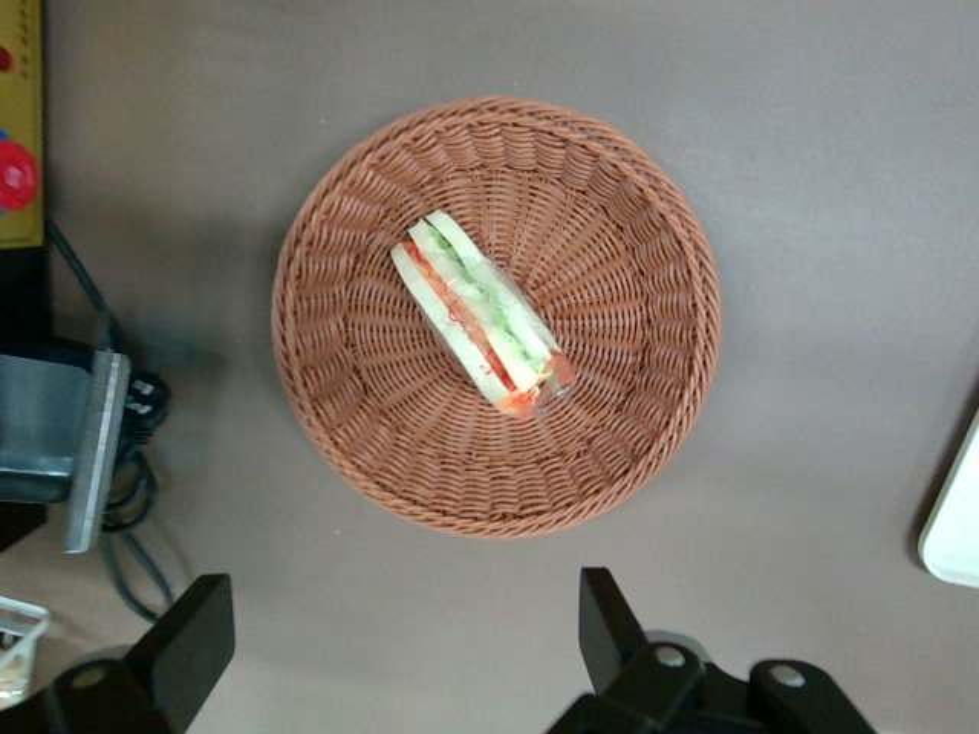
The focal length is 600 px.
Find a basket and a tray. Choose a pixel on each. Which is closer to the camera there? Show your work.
Basket: at (643, 398), depth ≈ 42.6 cm
Tray: at (955, 529), depth ≈ 47.1 cm
Depths: 42.6 < 47.1
Answer: basket
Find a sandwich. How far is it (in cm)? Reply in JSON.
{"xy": [476, 314], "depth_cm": 34.5}
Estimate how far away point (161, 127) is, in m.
0.413
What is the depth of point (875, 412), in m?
0.454
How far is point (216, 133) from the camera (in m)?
0.413
